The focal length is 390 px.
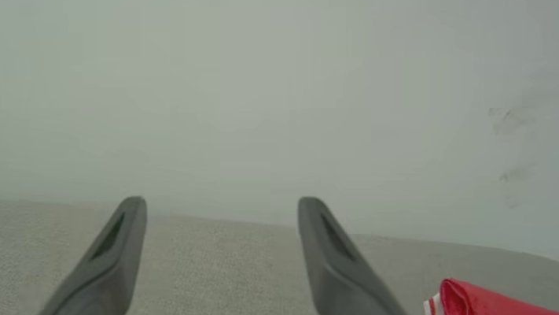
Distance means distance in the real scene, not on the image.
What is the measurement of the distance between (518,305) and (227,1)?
48.6 cm

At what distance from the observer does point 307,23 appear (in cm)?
56.1

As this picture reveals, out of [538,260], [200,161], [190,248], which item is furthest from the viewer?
[200,161]

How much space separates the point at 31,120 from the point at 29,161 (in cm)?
7.9

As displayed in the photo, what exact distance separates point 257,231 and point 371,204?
25.8 centimetres

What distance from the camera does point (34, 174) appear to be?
64.6 centimetres

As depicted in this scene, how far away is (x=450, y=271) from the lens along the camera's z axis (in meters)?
0.402

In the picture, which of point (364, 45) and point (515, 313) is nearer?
point (515, 313)

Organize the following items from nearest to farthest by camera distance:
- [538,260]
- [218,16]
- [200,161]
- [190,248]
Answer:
[190,248] < [538,260] < [218,16] < [200,161]

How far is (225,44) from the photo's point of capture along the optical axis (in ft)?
1.875

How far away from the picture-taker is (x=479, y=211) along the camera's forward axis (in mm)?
639

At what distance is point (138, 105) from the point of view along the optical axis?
1.976ft

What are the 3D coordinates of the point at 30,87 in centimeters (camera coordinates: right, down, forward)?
(-42.0, -12.2, 59.7)

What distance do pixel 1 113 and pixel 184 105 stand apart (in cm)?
33.9

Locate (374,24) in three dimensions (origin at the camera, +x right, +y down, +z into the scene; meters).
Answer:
(0.125, -0.180, 0.560)

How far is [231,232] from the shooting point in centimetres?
43.5

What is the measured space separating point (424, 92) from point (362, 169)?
0.140 metres

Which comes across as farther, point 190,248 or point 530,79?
point 530,79

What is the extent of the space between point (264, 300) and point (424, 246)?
22.1cm

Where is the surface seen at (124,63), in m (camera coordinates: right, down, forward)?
(-0.244, -0.149, 0.583)

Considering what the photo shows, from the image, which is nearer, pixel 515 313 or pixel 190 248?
pixel 515 313

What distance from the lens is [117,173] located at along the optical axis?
641 mm

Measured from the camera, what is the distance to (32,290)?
297mm
